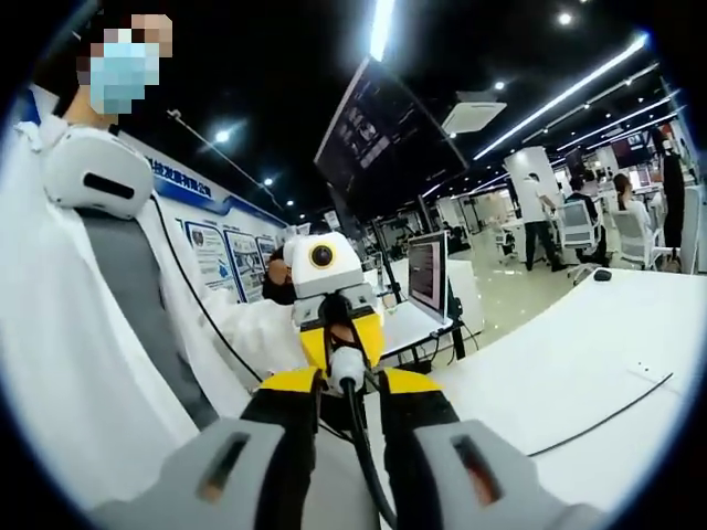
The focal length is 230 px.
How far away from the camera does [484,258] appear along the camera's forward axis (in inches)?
181.31

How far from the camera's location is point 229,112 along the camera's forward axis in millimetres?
1738

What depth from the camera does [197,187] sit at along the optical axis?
2.02 m

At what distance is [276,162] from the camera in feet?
10.36

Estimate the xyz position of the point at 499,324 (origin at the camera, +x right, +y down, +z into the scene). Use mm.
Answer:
(1507, 602, 2001)

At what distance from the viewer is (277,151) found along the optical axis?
2.87m

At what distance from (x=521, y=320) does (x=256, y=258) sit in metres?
3.37

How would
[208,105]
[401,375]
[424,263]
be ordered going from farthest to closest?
1. [208,105]
2. [424,263]
3. [401,375]

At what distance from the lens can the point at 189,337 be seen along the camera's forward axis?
0.24m

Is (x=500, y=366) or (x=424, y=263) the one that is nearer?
(x=500, y=366)

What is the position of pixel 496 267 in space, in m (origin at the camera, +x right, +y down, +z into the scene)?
(2.771, 0.040, 3.904)

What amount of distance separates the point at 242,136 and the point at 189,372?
9.347ft

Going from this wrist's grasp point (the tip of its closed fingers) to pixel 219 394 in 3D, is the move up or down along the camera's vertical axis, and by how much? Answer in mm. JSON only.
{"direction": "down", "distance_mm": 109}

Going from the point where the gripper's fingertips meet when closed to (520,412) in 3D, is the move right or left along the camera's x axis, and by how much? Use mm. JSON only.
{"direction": "right", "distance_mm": 337}

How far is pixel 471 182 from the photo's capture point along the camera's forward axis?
4.89m

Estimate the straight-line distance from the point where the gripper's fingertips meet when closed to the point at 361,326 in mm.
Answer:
77

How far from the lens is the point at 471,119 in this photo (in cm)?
258.2

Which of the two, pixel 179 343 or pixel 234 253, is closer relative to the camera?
pixel 179 343

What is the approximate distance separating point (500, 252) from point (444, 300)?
4.36 meters

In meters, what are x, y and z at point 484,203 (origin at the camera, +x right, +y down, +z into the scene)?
(3.213, -1.524, 4.927)

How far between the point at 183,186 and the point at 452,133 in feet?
12.15

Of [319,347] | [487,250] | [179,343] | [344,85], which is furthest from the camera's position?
[487,250]

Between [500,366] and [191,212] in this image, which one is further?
[191,212]

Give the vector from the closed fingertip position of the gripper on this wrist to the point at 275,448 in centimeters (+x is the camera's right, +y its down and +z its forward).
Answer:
(-2.7, -0.7, -7.5)

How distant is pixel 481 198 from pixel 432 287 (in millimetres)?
5514

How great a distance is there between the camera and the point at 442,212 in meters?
5.22

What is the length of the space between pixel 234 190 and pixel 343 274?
11.167 ft
